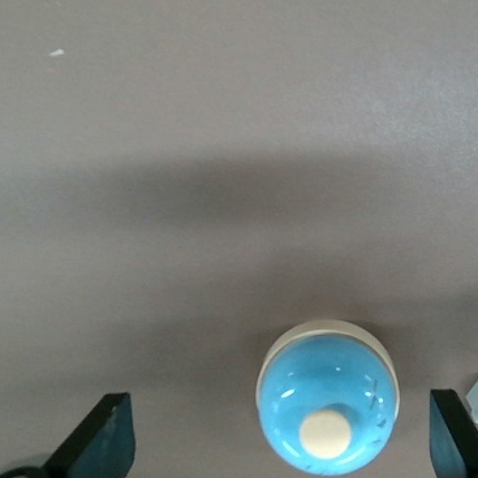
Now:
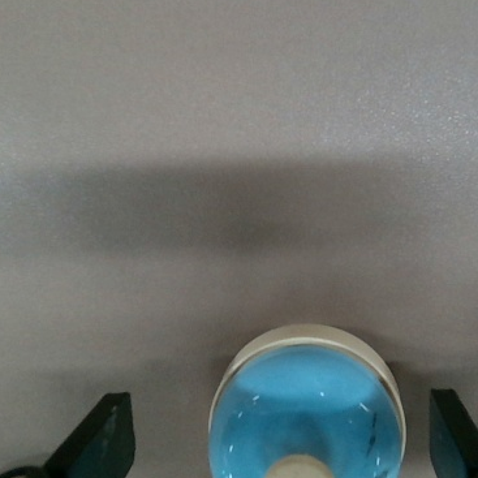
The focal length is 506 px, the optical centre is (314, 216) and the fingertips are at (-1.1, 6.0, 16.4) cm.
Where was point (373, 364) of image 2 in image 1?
[373, 346]
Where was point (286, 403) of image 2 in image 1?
[313, 376]
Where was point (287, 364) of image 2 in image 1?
[311, 350]
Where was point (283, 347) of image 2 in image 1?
[307, 337]
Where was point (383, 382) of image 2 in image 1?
[381, 359]
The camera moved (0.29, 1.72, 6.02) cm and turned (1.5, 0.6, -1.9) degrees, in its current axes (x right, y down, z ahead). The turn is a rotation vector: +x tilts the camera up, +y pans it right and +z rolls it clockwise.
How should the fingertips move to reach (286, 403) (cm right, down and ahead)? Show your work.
Match in image 1: (313, 376)
Lens distortion: small
Corrected for the turn = (313, 376) rotated by (-1.5, -0.6, 1.9) degrees = (302, 391)
Disparity in x = 302 − 286 = 16 px
Pixels from centre = 302 − 314 = -12 px
Depth = (focal length × move right − pixels from centre × move ahead) ÷ disparity = (506 × 0.29 − (-12) × 6.02) ÷ 16 = (146.74 − (-72.24)) ÷ 16 = 218.98 ÷ 16 = 13.7 cm
Right of the camera = (x − centre x) × depth ÷ focal length = (286 − 314) × 13.7 ÷ 506 = -0.8 cm
Down from the camera = (y − centre y) × depth ÷ focal length = (403 − 216) × 13.7 ÷ 506 = 5.1 cm
From the fingertips = (right, down, depth) − fingertips = (-0.8, 5.1, 13.7) − (-1.1, 6.0, 16.4) = (0.3, -0.9, -2.7) cm
Is that point where the fingertips would close? maybe
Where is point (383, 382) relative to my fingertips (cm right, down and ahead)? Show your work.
Match in image 1: (381, 359)
Lens distortion: small
Corrected for the turn = (381, 359) rotated by (-1.5, -0.6, 1.9) degrees = (371, 375)
Disparity in x = 371 − 383 = -12 px
Pixels from centre = 371 − 314 = 57 px
Depth = (focal length × move right − pixels from centre × move ahead) ÷ disparity = (506 × 0.29 − 57 × 6.02) ÷ (-12) = (146.74 − 343.14) ÷ (-12) = -196.4 ÷ (-12) = 16.4 cm
Right of the camera = (x − centre x) × depth ÷ focal length = (383 − 314) × 16.4 ÷ 506 = 2.2 cm
Down from the camera = (y − centre y) × depth ÷ focal length = (382 − 216) × 16.4 ÷ 506 = 5.4 cm
From the fingertips = (right, down, depth) − fingertips = (2.2, 5.4, 16.4) − (-1.1, 6.0, 16.4) = (3.3, -0.6, 0.0) cm
Is that point where the fingertips would close? maybe
